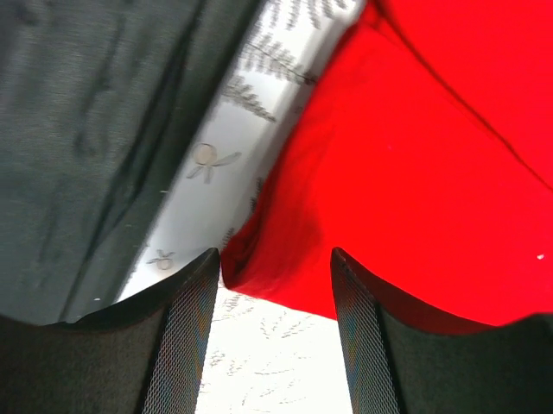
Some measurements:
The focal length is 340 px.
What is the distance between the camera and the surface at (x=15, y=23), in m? roughly 0.101 metres
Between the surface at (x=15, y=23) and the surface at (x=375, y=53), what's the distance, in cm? roughly 11.7 centimetres
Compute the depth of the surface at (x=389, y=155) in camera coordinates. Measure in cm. roughly 14.8 centimetres
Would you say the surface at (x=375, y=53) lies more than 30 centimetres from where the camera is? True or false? false
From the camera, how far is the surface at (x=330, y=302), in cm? roughly 17.6 centimetres
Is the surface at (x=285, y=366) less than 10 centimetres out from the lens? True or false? false
